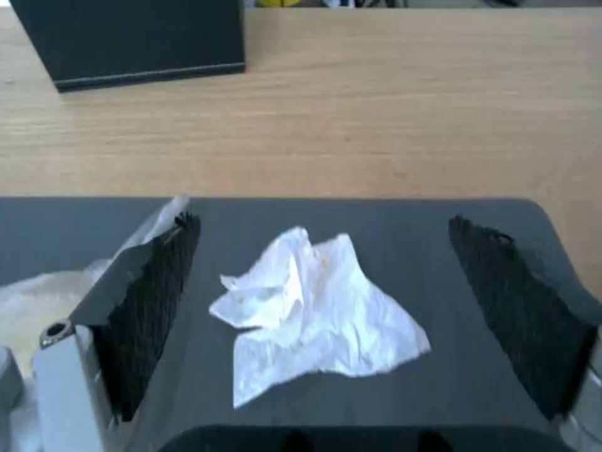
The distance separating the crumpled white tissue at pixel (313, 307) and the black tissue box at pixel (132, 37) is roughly 28 cm.
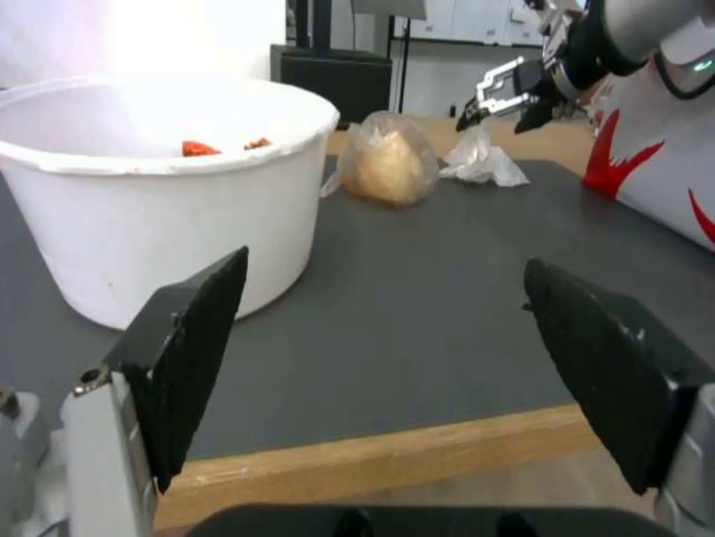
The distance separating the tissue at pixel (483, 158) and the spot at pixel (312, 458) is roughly 40 cm.
